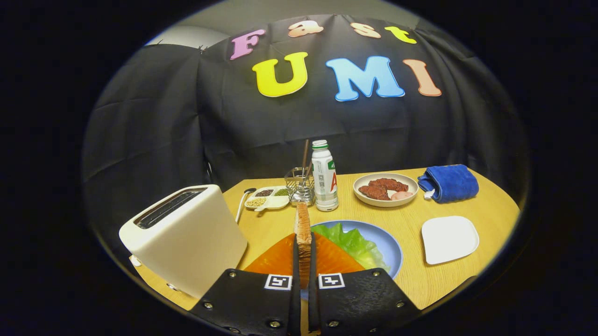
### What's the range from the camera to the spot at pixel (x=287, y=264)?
approx. 9 centimetres

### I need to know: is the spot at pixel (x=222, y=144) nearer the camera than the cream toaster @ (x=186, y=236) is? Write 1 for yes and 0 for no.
0

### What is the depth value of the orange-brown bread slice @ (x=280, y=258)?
approx. 9 centimetres

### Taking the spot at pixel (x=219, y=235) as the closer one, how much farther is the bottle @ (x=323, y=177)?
approx. 17 centimetres

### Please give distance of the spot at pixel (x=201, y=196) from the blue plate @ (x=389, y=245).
approx. 31 centimetres

